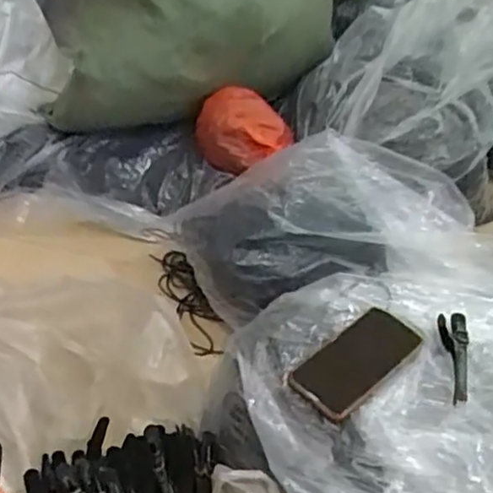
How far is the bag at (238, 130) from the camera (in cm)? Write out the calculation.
Edge pixels: (202, 153), (276, 111)
Physical size across the view ≈ 14.6 cm
Size in the image = √((276 - 202)² + (153 - 111)²) = 85 px
Focal length ≈ 650 px
Distance = focal length × physical size / size in the image = 650 × 14.6 / 85 = 111.6 cm
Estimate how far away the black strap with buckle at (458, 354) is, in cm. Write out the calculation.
Edge pixels: (450, 315), (465, 402)
Physical size across the view ≈ 10.6 cm
Size in the image = √((465 - 450)² + (402 - 315)²) = 88 px
Distance = focal length × physical size / size in the image = 650 × 10.6 / 88 = 78.3 cm
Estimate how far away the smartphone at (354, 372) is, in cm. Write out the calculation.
Edge pixels: (310, 404), (399, 319)
Physical size across the view ≈ 14.1 cm
Size in the image = √((399 - 310)² + (404 - 319)²) = 123 px
Distance = focal length × physical size / size in the image = 650 × 14.1 / 123 = 74.5 cm
